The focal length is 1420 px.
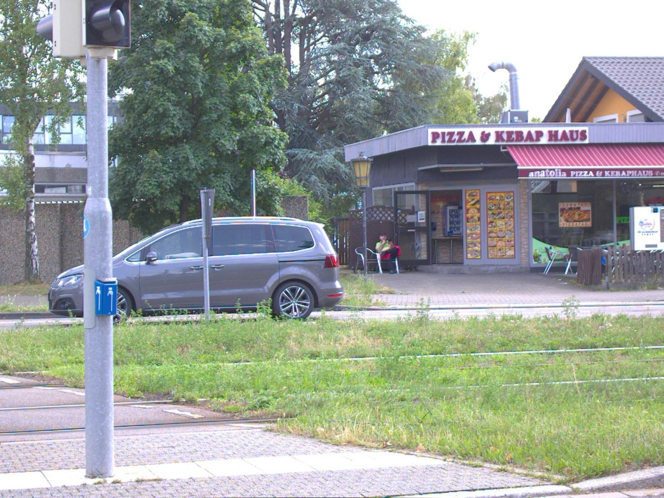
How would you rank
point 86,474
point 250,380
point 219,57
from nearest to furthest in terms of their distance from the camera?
point 86,474 → point 250,380 → point 219,57

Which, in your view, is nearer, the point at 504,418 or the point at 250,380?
the point at 504,418

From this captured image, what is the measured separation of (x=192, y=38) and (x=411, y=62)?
3082cm

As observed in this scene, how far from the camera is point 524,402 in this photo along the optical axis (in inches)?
422

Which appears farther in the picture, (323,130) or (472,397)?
(323,130)

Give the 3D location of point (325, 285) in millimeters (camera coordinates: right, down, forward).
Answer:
(-111, 581, 22873)

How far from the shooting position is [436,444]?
8.99 meters

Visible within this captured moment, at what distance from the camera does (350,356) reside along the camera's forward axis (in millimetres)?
16065

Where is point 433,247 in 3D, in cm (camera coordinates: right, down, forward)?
(288, -5, 4031)

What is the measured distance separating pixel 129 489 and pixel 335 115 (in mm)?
58552

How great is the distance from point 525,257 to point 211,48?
11153 millimetres

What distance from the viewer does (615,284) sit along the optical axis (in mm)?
33789

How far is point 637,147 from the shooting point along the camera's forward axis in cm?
3765

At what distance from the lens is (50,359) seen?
50.2ft

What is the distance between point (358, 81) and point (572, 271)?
2513cm

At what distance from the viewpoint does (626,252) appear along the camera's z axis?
110 ft

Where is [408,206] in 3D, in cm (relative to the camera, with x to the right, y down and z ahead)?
(215, -118, 4000)

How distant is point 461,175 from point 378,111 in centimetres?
2475

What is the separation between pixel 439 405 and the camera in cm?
1039

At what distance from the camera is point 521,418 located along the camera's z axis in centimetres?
961

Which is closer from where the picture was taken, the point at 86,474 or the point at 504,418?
the point at 86,474

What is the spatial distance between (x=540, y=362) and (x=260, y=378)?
3162 millimetres

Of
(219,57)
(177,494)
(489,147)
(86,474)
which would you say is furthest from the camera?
(489,147)
